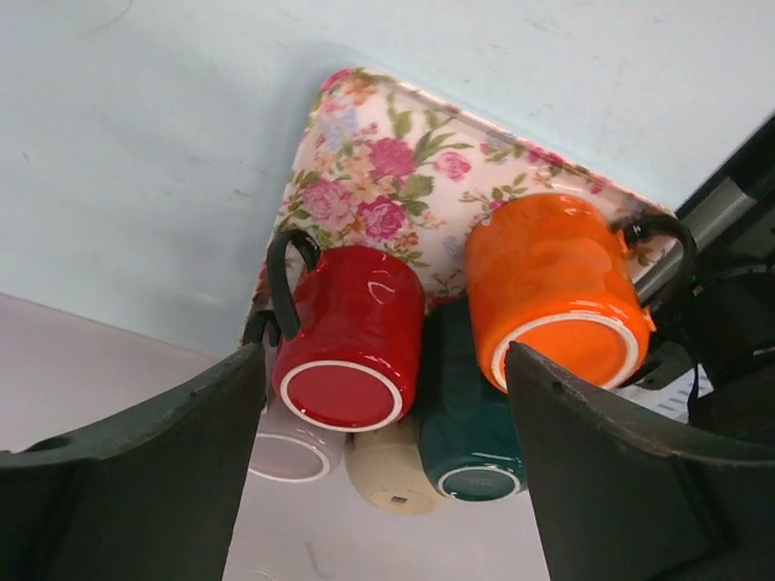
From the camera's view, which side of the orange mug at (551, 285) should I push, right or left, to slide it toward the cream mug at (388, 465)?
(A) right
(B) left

(A) right

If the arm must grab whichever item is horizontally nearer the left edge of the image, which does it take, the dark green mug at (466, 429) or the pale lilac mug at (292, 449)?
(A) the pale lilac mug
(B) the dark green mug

(A) the pale lilac mug

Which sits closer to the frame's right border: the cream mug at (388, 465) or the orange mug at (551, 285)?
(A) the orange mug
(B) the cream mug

(A) the orange mug

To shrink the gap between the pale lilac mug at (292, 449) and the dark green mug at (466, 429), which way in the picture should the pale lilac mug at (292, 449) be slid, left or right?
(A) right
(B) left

(A) right

